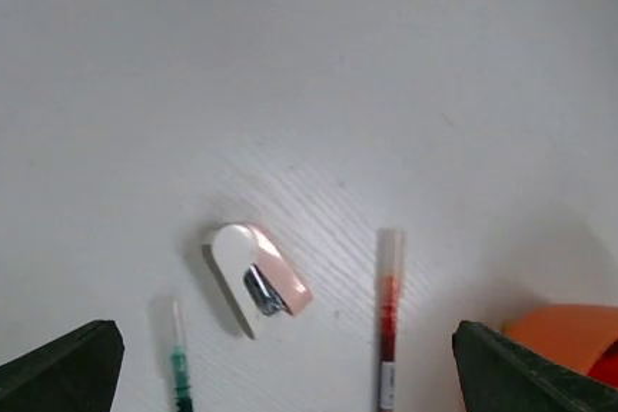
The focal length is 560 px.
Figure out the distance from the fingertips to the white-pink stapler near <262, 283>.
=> Approximately 6.1 in.
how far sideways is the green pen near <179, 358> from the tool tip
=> Left 2.5 in.
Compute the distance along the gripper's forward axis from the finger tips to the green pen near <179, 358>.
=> Approximately 2.9 in.
